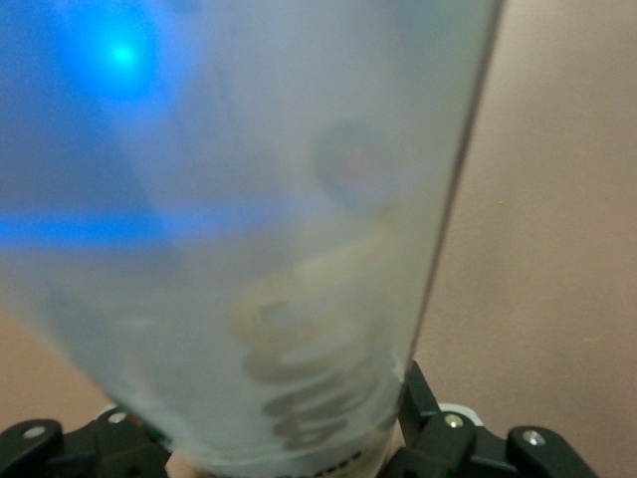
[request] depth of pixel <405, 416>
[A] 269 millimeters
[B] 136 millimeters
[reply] B
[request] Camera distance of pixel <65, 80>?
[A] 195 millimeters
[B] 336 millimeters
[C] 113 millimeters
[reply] A
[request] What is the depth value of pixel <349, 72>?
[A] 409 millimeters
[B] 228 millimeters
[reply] B
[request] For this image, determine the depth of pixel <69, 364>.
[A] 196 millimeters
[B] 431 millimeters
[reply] A
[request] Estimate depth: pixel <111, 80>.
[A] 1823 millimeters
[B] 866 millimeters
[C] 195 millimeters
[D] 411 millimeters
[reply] C
